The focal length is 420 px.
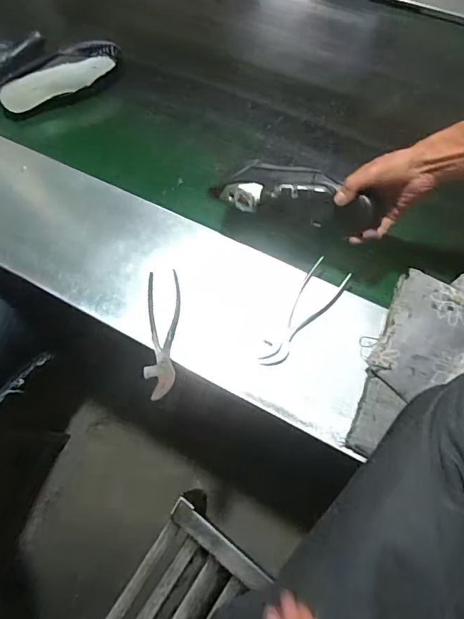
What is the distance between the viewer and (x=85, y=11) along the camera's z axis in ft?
3.597

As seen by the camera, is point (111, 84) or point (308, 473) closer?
point (111, 84)

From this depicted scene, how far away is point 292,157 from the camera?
804mm

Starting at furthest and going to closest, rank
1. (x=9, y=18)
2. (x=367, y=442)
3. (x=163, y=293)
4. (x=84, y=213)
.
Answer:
(x=9, y=18) → (x=84, y=213) → (x=163, y=293) → (x=367, y=442)

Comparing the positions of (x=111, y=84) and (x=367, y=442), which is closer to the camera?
(x=367, y=442)

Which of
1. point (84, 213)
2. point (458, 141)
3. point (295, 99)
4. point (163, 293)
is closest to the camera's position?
point (458, 141)

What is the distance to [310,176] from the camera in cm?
60.7

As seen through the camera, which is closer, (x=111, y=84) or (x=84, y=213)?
(x=84, y=213)

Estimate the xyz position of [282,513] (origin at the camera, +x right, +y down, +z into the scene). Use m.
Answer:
(0.141, 0.531, 1.231)

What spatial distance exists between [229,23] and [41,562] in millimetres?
1475

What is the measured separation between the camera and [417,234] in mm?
749

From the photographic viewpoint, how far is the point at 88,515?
127.1 cm

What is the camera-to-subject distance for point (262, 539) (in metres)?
1.191

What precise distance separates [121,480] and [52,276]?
0.801 meters

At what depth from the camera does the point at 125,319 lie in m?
0.697

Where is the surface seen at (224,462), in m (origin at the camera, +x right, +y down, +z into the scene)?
(-0.017, 0.415, 1.281)

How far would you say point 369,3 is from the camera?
36.72 inches

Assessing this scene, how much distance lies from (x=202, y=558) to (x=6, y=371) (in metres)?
0.593

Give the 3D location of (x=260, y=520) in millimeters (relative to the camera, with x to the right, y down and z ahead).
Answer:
(82, 546, 1230)

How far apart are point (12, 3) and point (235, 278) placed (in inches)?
47.24

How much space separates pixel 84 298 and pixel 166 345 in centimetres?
17.0

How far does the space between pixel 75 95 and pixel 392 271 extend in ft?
2.525

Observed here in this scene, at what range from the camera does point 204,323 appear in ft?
2.194
